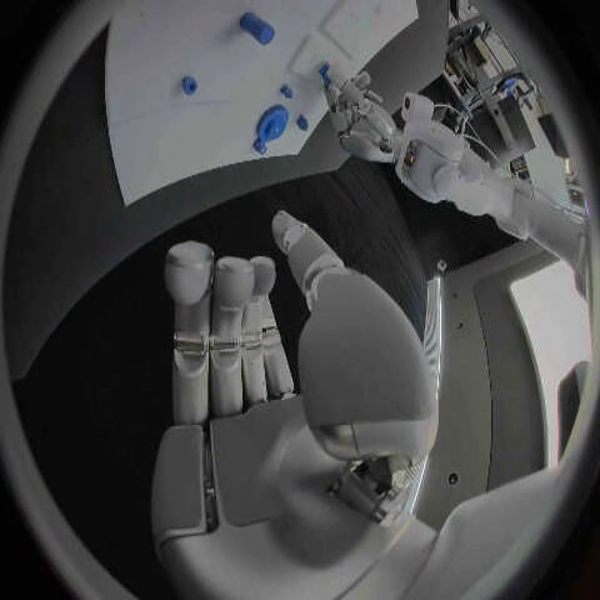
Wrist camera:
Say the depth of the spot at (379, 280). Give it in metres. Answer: Roughly 1.200m.
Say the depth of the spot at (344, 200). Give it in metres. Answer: Roughly 1.200m.
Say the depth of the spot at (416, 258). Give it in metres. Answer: Roughly 2.164m.
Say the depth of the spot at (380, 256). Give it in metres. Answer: Roughly 1.329m.
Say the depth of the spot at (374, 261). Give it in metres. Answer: Roughly 1.229m.
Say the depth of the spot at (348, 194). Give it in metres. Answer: Roughly 1.268m.
